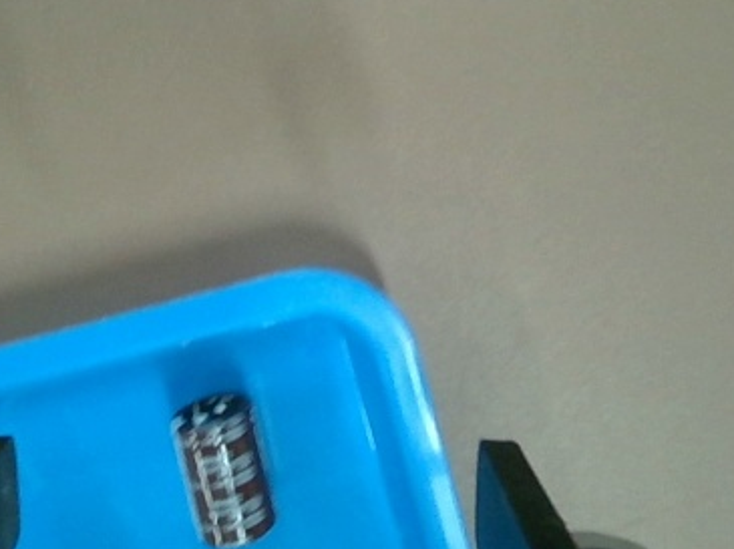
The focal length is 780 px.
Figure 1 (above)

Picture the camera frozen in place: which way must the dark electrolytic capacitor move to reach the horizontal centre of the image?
Right.
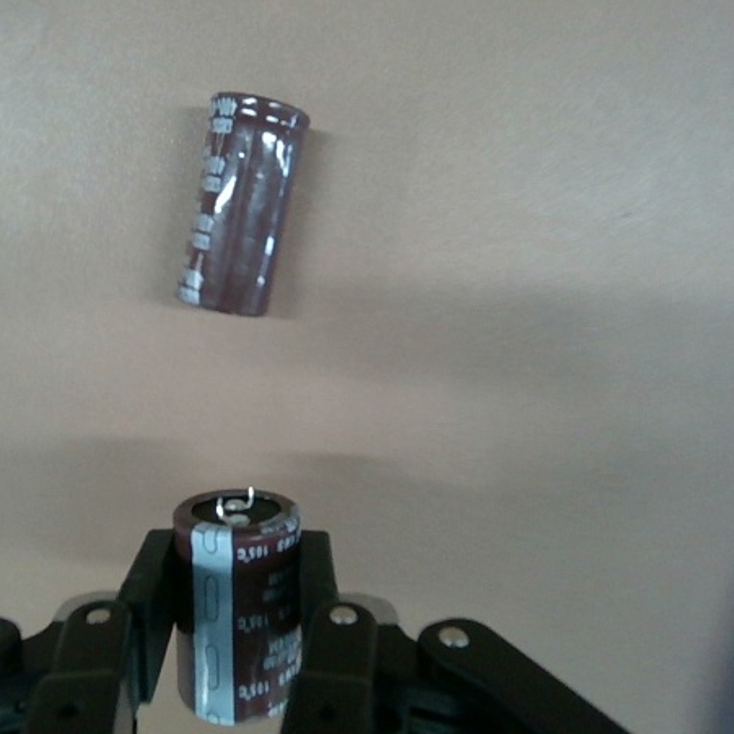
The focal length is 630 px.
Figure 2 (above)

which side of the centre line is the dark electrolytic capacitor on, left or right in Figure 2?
Left.
